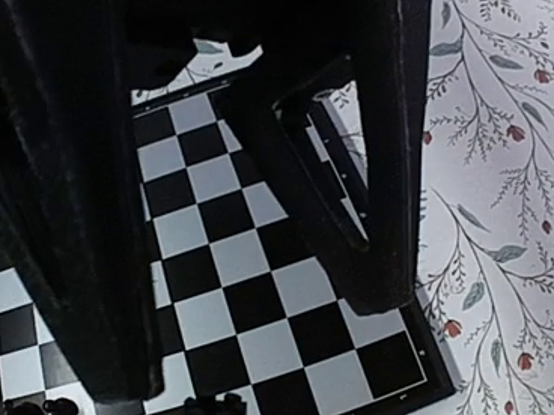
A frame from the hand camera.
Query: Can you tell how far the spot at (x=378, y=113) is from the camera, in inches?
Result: 4.2 in
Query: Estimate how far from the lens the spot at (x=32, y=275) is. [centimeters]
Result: 7.4 cm
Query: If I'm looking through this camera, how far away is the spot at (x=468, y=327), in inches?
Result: 11.9 in
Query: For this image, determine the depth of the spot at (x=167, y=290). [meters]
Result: 0.312 m
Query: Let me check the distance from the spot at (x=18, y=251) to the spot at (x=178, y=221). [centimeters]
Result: 26.1 cm
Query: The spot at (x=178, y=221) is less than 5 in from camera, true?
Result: No
